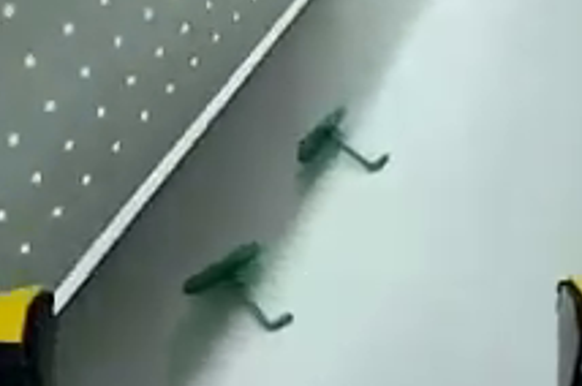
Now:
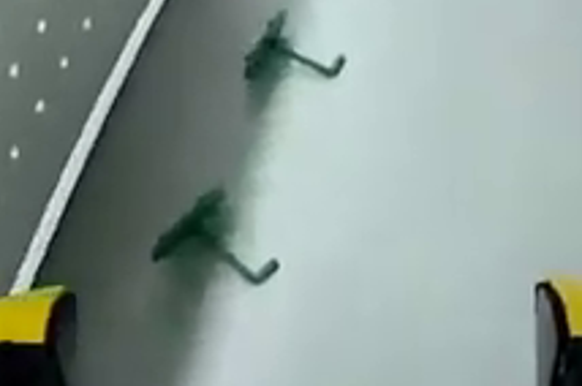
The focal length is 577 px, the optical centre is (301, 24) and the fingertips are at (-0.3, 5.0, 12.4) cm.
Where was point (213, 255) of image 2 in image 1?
[238, 300]
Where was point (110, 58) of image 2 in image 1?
[180, 126]
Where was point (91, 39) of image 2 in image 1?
[170, 102]
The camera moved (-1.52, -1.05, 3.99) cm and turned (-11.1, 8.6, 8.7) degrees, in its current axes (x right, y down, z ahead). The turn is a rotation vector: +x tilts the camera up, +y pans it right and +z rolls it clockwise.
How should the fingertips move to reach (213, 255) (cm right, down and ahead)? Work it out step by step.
Same point in image 1: (238, 300)
Lens distortion: too large to triangulate
Depth: about 23.8 cm
Right of the camera: about -3.9 cm
Down from the camera: about 10.2 cm
Offset = (right, down, depth) - fingertips = (-3.9, 10.2, 23.8) - (-0.3, 5.0, 12.4) = (-3.6, 5.2, 11.4) cm
Is that point where the fingertips would close? no
